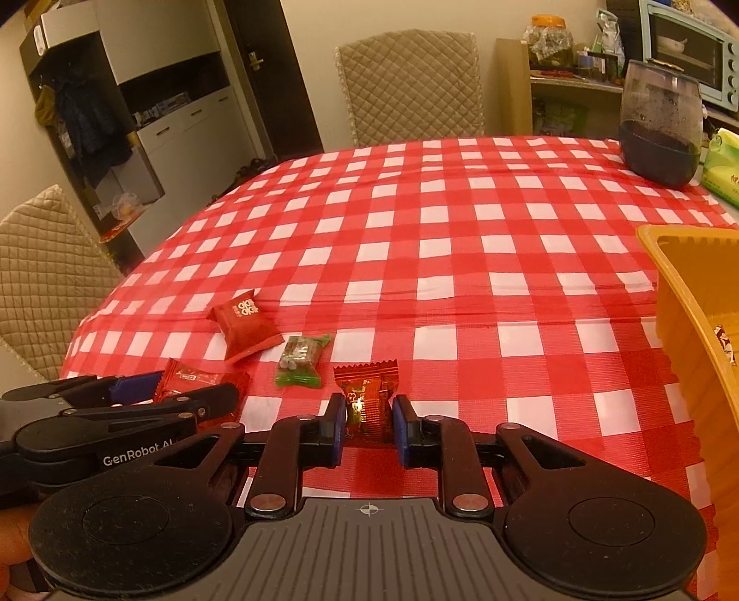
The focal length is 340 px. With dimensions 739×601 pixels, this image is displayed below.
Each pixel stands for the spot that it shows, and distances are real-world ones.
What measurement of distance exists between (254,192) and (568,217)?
0.430 metres

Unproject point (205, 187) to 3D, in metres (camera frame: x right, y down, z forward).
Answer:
(-1.210, -0.977, 2.220)

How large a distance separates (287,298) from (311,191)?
20.7 cm

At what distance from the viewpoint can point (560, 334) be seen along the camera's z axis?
20.0 cm

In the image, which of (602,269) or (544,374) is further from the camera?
(602,269)

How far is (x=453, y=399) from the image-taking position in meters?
0.189

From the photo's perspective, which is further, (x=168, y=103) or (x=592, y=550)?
(x=168, y=103)

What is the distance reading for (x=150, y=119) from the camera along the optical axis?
5.756 ft

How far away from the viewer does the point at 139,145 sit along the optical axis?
1.580m

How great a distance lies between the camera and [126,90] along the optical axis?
141.3 cm

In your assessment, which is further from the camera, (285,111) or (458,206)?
(285,111)

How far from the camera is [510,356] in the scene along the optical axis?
7.84 inches

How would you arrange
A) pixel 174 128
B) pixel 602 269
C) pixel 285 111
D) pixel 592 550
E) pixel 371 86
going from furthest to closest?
pixel 285 111
pixel 174 128
pixel 371 86
pixel 602 269
pixel 592 550

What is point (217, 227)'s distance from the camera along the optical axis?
1.392 feet

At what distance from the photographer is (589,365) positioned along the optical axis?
0.591 feet

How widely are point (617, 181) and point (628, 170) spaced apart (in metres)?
0.058

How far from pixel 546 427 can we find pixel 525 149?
409 millimetres

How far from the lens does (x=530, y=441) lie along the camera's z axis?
0.263ft

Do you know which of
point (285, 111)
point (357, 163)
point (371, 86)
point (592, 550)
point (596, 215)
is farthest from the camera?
point (285, 111)

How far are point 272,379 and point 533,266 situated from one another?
8.35 inches

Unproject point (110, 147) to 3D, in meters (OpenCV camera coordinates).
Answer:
(-1.548, -1.028, 1.439)

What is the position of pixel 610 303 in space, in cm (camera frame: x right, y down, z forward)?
(17.5, -1.2, 20.6)

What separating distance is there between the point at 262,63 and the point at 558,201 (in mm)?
3083
